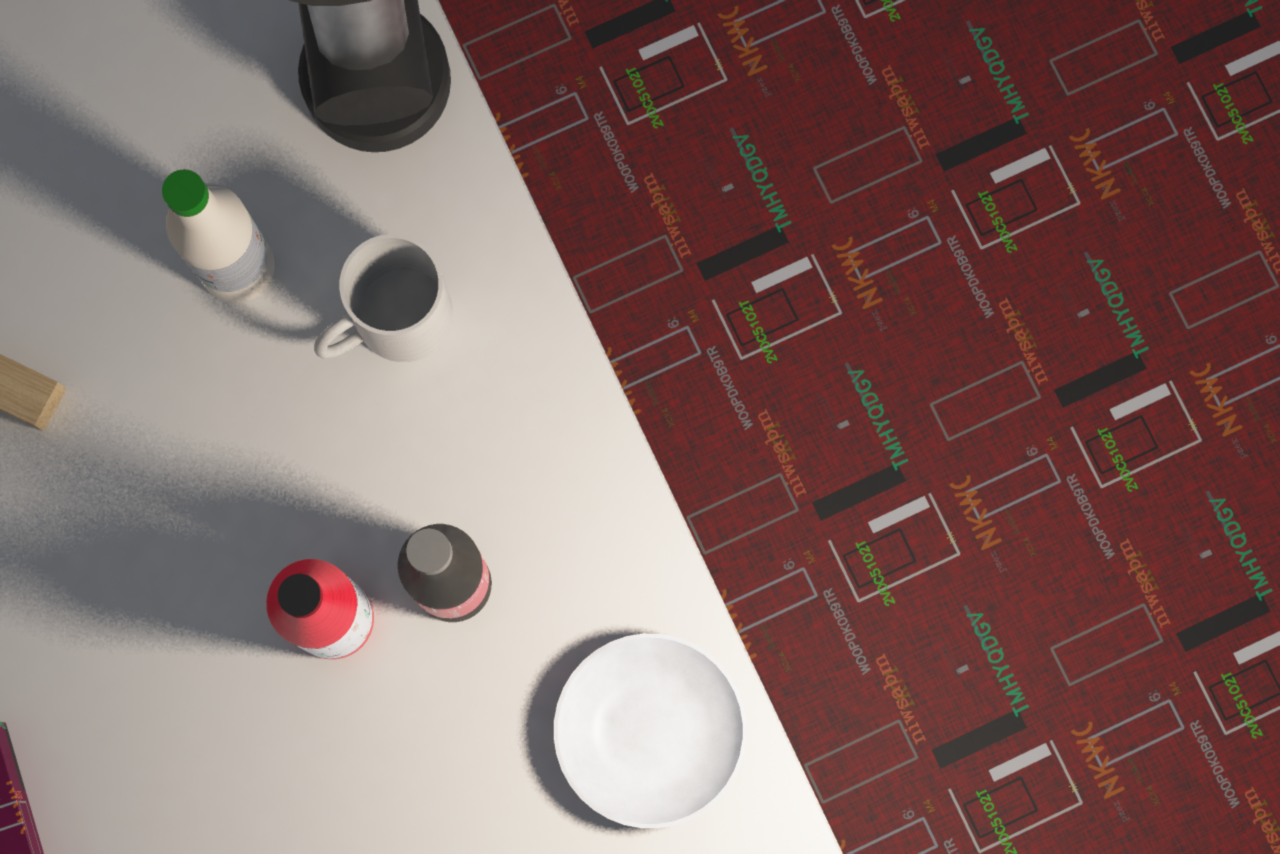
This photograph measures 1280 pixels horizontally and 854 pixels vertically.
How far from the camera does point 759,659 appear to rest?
2.462 m

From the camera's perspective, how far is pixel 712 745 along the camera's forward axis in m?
1.832

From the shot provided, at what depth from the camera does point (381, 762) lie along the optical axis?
1838mm

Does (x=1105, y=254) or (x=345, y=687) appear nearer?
(x=345, y=687)

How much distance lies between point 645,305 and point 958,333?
0.330 meters

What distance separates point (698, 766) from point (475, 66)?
39.33 inches

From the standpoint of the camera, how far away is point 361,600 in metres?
1.774

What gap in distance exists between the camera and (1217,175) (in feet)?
8.356

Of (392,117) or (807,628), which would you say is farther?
(807,628)

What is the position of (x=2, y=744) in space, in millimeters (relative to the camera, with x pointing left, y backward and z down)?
(480, -1808, 239)

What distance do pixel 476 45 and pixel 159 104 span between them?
27.33 inches

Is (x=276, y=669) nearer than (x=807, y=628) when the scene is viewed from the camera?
Yes

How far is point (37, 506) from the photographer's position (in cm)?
186.9

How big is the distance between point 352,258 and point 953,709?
3.103 feet

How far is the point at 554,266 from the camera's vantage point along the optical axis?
1.902m

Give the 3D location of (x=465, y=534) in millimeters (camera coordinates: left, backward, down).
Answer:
(125, -1725, 77)

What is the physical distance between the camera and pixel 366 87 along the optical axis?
178.3 centimetres
